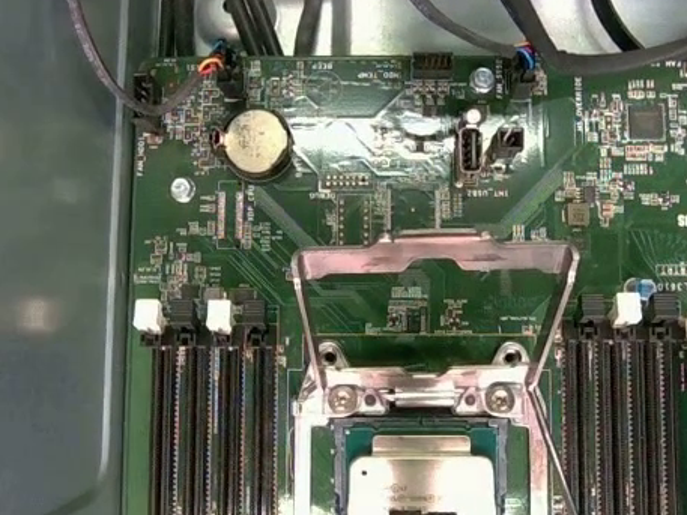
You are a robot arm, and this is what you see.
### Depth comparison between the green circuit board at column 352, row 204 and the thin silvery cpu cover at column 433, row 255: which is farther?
the green circuit board

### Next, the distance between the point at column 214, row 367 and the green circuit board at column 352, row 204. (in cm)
roughly 6.5 cm

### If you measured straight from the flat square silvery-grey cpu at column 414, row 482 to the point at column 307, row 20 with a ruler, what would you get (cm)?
roughly 15.8 cm

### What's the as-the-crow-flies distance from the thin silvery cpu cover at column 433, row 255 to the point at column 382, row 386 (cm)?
roughly 6.4 cm

